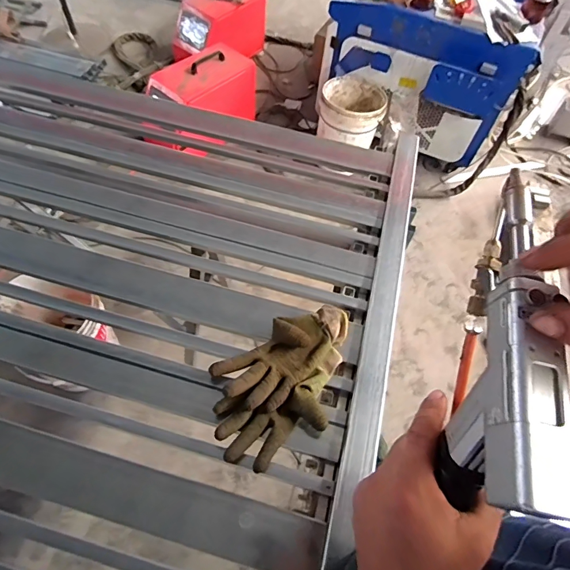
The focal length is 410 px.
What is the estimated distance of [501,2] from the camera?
1.64m

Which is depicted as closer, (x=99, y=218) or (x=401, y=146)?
(x=99, y=218)

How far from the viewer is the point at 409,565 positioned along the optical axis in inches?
11.08

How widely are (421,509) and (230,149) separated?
84.6cm

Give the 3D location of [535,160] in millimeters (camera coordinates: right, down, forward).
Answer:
(1356, -674, 2199)

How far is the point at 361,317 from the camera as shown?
2.545 ft

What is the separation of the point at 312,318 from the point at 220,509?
1.027ft

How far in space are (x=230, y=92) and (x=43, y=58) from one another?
3.723ft

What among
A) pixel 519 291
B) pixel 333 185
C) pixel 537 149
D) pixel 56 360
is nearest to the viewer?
pixel 519 291

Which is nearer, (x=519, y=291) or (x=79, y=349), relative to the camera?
(x=519, y=291)

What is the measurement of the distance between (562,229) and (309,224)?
2.121 ft

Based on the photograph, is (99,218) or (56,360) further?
(99,218)

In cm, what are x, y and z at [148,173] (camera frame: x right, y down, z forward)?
(-30.1, -24.6, 89.4)

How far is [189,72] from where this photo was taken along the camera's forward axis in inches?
73.69

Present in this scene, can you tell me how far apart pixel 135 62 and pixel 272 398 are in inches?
97.58

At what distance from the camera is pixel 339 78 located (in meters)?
1.93

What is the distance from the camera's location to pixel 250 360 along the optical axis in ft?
2.19

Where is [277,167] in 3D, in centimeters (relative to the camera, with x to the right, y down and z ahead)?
(-1.8, -27.2, 94.3)

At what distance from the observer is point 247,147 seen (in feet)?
3.15

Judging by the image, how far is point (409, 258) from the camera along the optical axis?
1821 mm

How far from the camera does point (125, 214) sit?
32.74 inches

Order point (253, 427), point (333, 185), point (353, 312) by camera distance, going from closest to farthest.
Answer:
1. point (253, 427)
2. point (353, 312)
3. point (333, 185)

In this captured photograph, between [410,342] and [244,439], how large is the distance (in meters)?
1.12
